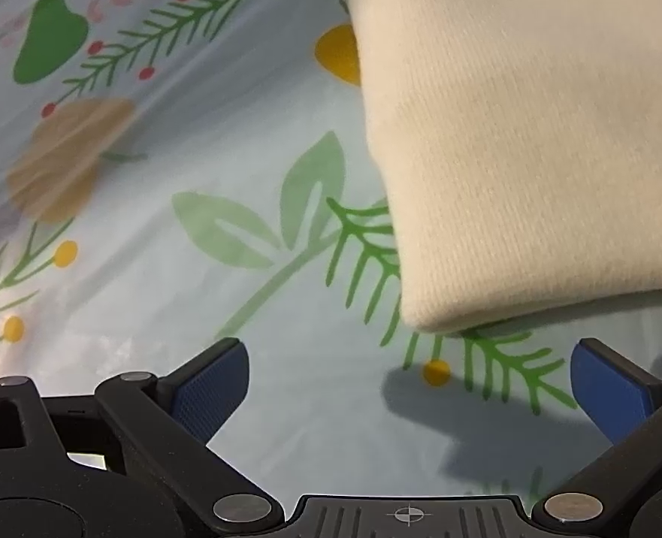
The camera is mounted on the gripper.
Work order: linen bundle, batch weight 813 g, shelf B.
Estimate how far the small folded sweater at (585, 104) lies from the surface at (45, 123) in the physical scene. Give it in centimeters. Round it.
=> 27
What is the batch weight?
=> The batch weight is 813 g.
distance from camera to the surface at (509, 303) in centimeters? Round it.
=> 17
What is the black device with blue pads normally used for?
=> Gripping and picking up objects
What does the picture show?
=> A black gripper with blue pads is open above a pale, plant-patterned covering, near a folded cream fabric item.
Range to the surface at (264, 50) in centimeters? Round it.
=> 27
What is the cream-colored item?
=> A folded piece of soft fabric
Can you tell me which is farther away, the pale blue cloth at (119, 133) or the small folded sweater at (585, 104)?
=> pale blue cloth
